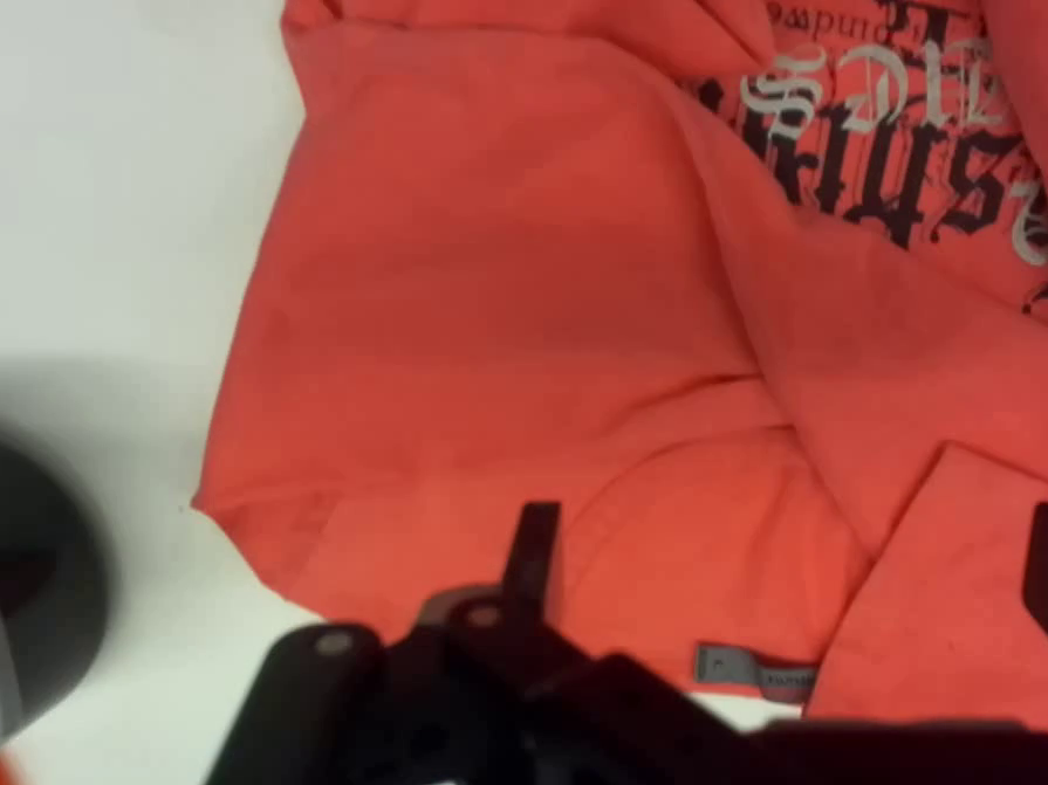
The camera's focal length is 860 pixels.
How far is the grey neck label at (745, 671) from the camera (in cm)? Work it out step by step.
Physical size ≈ 4.1 cm
Endpoints: (694, 660), (813, 687)
Apparent size = sqrt((813 - 694)^2 + (687 - 660)^2) = 122 px
Distance from the camera = focal length * physical size / apparent size = 860 * 4.1 / 122 = 28.9 cm
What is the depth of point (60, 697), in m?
0.29
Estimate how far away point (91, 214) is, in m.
0.28
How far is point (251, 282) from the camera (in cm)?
26.0
